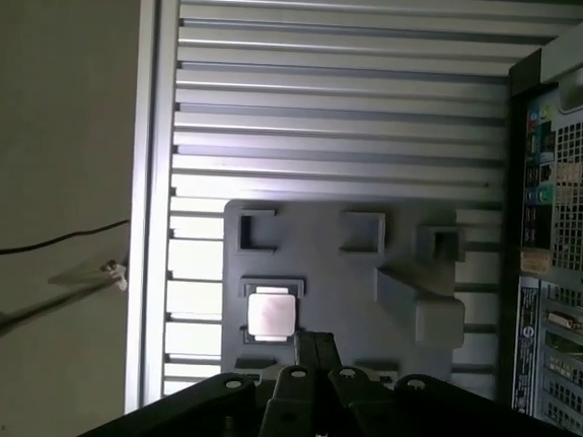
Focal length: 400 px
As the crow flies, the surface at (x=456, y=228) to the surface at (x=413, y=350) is 12 centimetres.
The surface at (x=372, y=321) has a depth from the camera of 38 centimetres.
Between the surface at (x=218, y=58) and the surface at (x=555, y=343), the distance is 39 centimetres.
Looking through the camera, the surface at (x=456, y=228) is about 34 centimetres away.
